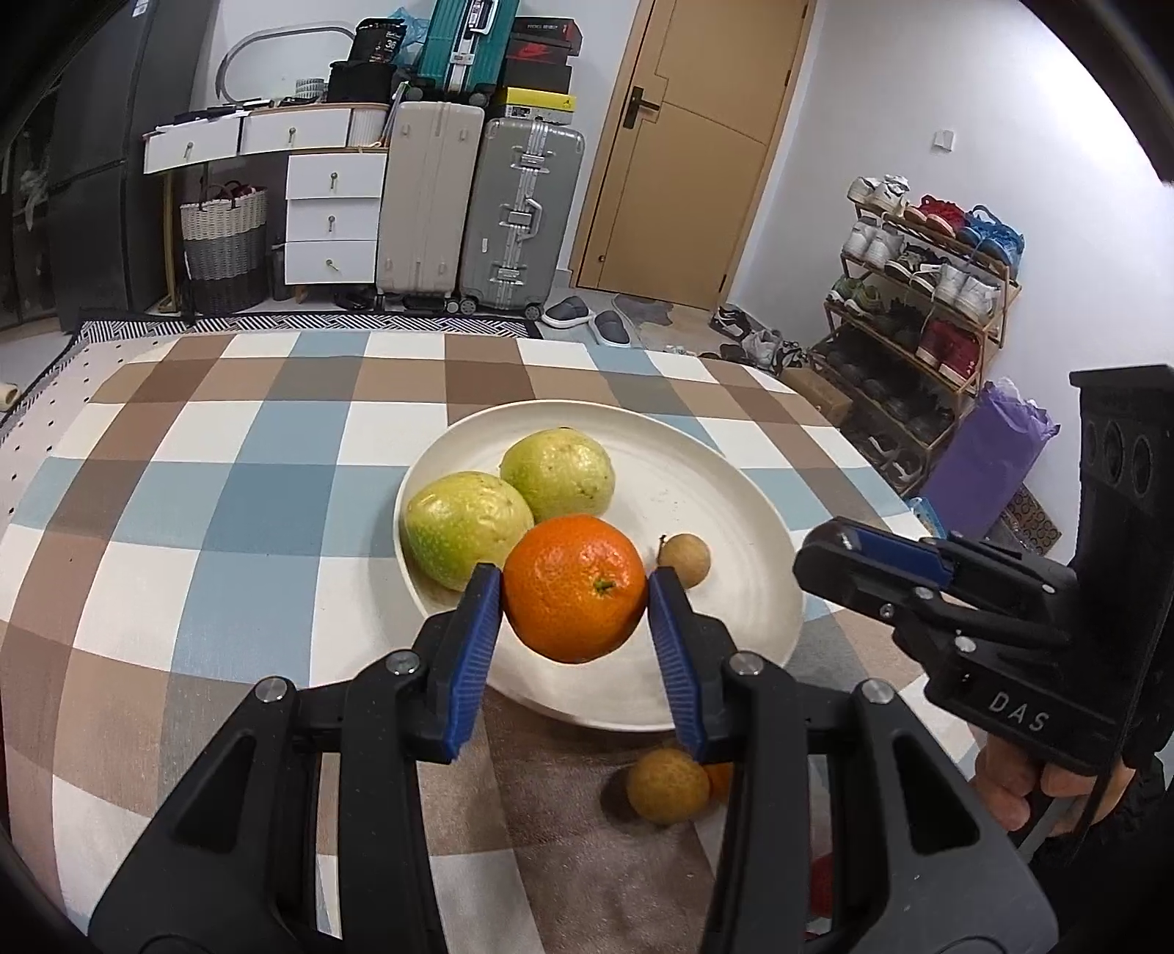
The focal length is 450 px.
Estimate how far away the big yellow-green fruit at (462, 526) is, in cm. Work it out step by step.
Real size ≈ 5.5 cm
Edges: (413, 556), (519, 493)
Apparent size = sqrt((519 - 413)^2 + (556 - 493)^2) = 123 px
Depth = focal length * real size / apparent size = 450 * 5.5 / 123 = 20.1 cm
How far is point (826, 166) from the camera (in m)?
1.775
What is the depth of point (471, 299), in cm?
170.0
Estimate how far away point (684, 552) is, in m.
0.230
